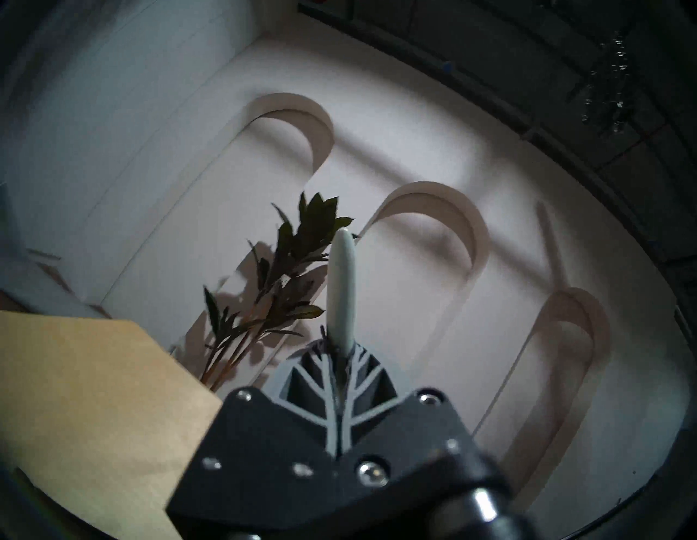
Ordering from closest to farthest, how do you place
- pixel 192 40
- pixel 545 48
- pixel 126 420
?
1. pixel 126 420
2. pixel 192 40
3. pixel 545 48

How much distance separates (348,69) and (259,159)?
1.034m

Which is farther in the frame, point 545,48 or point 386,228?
point 545,48

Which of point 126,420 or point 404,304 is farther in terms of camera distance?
point 404,304

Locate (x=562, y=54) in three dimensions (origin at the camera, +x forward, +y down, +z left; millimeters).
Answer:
(2188, -2408, -2489)

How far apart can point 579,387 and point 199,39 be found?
3924 millimetres

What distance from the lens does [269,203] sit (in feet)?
6.317

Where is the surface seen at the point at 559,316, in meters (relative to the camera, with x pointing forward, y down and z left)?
(1.850, 0.377, -1.697)

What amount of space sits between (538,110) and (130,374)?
4434mm

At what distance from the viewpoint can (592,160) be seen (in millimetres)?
2959

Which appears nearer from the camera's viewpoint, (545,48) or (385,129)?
(385,129)

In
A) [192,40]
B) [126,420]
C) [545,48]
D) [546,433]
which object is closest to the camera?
[126,420]

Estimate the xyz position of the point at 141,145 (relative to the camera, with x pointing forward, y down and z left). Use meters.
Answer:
(1.788, -0.941, 1.542)

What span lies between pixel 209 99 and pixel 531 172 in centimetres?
256.7

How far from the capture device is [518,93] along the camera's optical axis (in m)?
2.915

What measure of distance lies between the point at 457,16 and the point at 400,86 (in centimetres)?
167.4

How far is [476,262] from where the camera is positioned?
1847 millimetres

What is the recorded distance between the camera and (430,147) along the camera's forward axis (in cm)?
186.0

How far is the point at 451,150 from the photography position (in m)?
1.865

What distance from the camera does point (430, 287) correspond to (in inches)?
73.09

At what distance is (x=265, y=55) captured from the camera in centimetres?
199.1

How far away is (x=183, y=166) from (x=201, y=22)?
1.071m

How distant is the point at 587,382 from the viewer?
1.677 m
